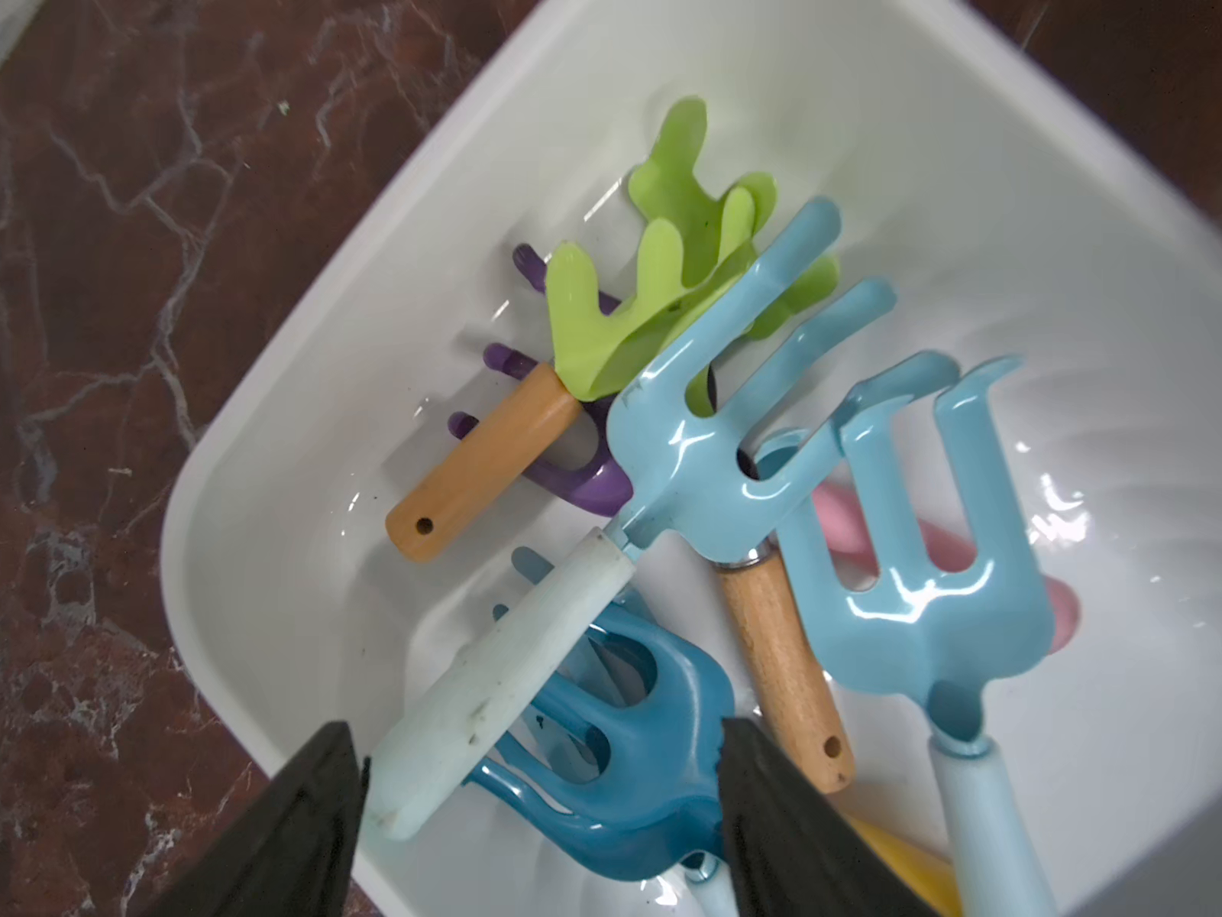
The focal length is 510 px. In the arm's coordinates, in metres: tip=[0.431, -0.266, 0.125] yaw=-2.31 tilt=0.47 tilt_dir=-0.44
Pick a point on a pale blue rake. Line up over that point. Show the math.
Pale blue rake: at (568, 607)
Going straight down, the gripper lands at: (565, 633)
Error right in the picture ~ 0.001 m
Error up in the picture ~ 0.006 m
Picture right, in the arm's axes = (cos(yaw), sin(yaw)) = (cos(-2.31), sin(-2.31)) = (-0.674, -0.739)
Picture up, in the arm's axes = (-sin(yaw), cos(yaw)) = (0.739, -0.674)
Move = error right * picture right + error up * picture up = 0.001 * (-0.674, -0.739) + 0.006 * (0.739, -0.674) = (0.004, -0.005) m
Goal = tip + move = (0.431, -0.266) + (0.004, -0.005) = (0.435, -0.271) m
Length of the move = sqrt(0.004**2 + (-0.005)**2) = 0.006 m
Lined up before moving (within 0.02 m)? 0.006 < 0.02, so yes
